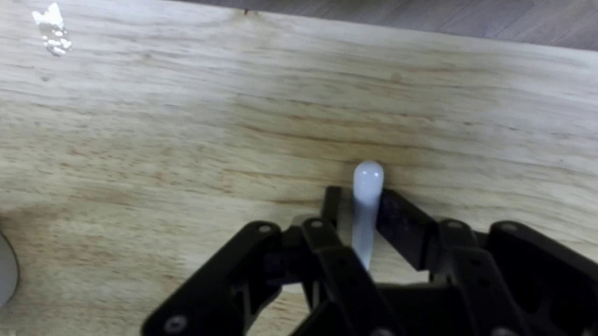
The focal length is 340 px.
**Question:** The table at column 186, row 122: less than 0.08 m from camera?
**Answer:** no

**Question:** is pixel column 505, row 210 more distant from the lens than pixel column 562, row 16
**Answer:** no

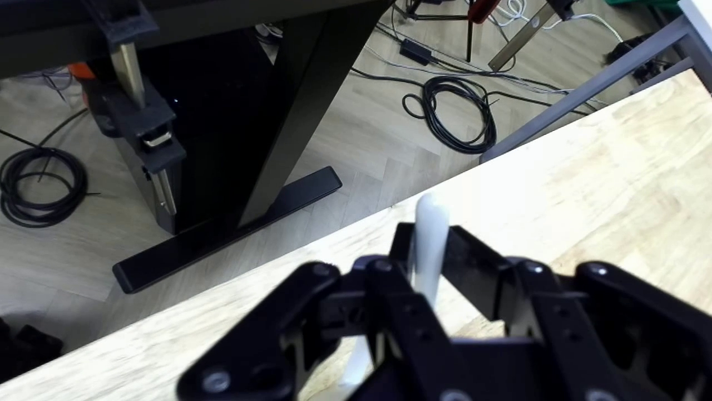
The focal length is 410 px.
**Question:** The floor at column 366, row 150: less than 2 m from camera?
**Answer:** yes

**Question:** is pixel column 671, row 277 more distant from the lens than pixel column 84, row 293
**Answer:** no

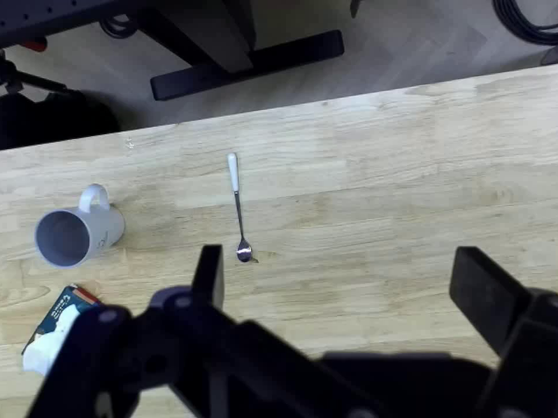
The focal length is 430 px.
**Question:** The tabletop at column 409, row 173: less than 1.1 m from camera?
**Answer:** yes

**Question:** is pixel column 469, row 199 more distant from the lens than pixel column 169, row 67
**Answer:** no

